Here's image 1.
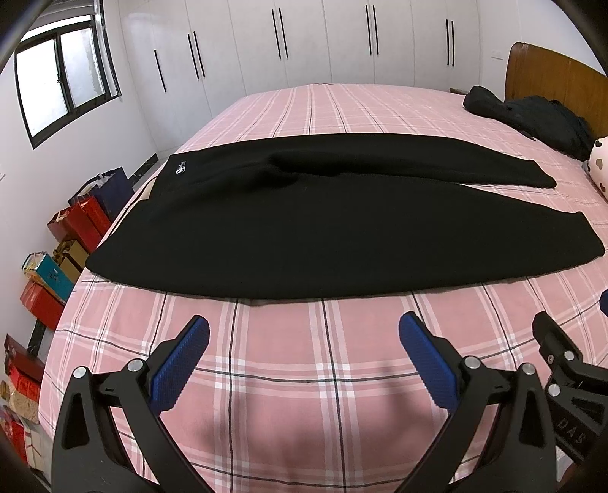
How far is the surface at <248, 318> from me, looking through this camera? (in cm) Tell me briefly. 19.8cm from the camera.
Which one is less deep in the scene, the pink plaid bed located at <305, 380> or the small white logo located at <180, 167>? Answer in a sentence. It's the pink plaid bed.
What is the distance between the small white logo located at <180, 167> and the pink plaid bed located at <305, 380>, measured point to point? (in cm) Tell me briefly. About 47.3cm, straight-line.
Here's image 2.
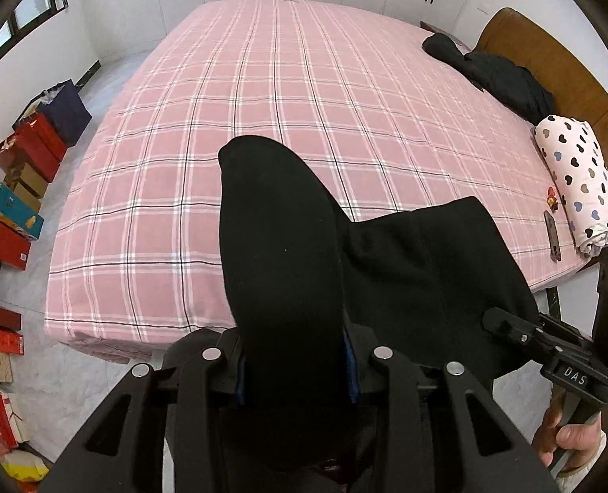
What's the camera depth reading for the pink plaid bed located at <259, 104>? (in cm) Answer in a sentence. The depth is 43.5cm.
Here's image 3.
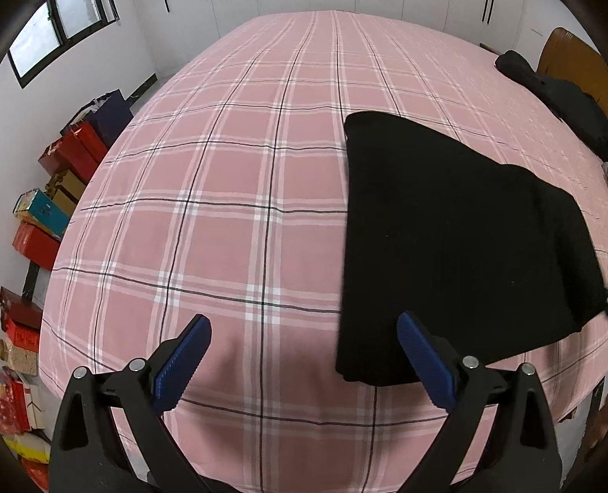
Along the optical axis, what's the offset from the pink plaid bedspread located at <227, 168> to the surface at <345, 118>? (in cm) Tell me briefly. 3.6cm farther.
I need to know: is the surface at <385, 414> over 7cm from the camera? yes
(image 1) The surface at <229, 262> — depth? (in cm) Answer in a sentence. Its depth is about 24.4cm.
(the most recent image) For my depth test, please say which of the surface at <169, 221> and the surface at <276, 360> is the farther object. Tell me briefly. Farther: the surface at <169, 221>
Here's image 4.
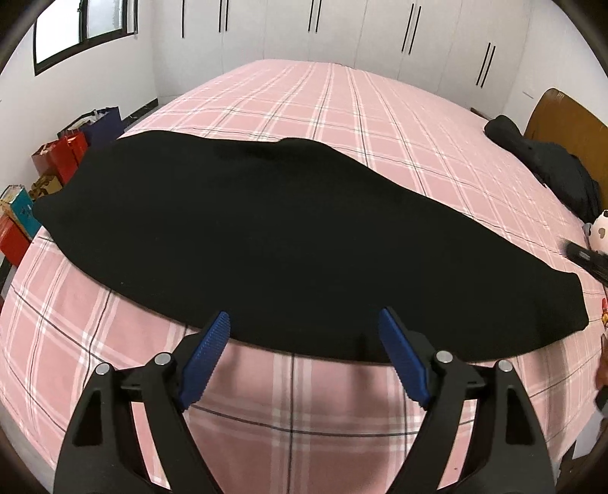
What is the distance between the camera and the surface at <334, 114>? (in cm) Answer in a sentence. It's roughly 44.0cm from the lens.
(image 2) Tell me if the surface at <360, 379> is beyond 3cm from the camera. yes
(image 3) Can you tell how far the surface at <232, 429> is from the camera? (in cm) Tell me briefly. 13.2cm or so.
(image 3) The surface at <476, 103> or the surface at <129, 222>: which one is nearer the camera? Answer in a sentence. The surface at <129, 222> is closer.
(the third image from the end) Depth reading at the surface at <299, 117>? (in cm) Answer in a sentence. It's roughly 43.4cm from the lens.
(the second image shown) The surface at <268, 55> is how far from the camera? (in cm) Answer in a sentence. The surface at <268, 55> sits about 52.7cm away.
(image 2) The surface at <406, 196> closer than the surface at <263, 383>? no
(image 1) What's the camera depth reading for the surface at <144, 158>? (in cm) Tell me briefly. Around 200.1cm.
